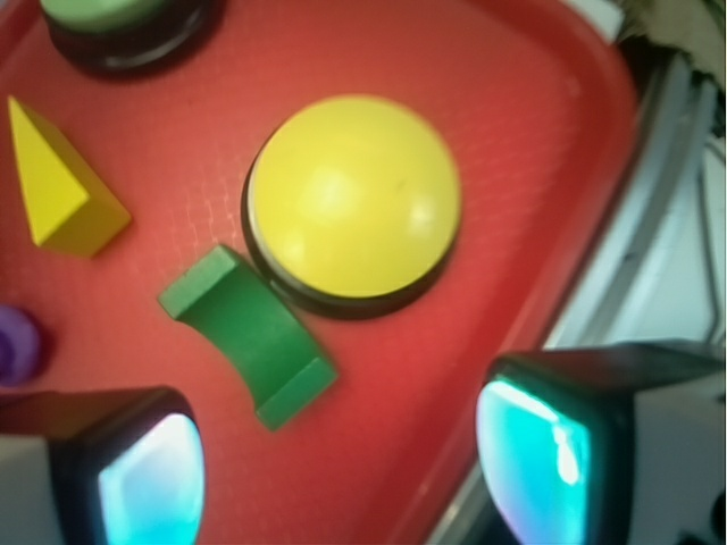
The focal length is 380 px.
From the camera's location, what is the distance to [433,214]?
0.407 ft

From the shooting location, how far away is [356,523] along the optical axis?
14.7 cm

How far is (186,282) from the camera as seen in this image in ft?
0.412

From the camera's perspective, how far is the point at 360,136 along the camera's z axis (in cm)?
12.3

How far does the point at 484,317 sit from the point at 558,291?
0.099 feet

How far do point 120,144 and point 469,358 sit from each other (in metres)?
0.177

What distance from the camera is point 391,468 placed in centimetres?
14.9

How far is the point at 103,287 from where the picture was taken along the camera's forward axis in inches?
6.07

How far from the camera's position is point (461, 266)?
159mm

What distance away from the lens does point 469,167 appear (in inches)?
6.47

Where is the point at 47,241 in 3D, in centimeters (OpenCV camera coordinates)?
(-10.6, -1.3, 12.6)

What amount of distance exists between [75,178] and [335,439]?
5.48 inches

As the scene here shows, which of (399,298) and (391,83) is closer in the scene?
(399,298)

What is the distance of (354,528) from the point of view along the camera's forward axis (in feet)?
0.480

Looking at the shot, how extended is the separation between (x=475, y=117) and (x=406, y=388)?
124 millimetres

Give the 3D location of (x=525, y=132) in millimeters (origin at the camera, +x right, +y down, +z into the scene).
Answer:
(82, -67, 167)

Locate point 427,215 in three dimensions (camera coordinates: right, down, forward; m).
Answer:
(0.027, -0.021, 0.124)

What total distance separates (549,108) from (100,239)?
0.207 m

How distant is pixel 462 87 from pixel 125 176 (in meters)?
0.157

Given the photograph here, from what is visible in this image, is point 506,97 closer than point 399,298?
No
